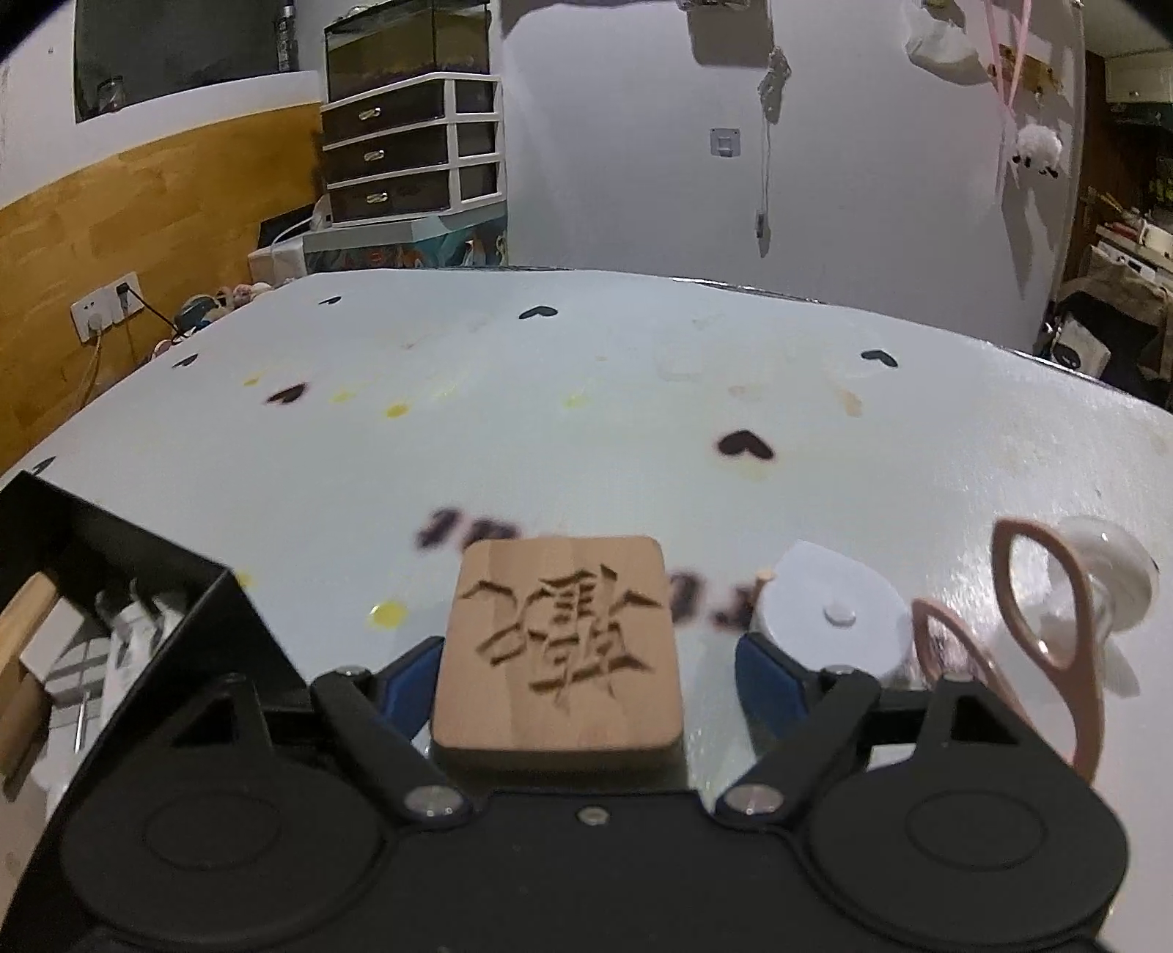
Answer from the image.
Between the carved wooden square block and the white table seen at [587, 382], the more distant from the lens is the white table.
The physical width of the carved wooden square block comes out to 6 centimeters.
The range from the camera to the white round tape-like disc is 15 centimeters.
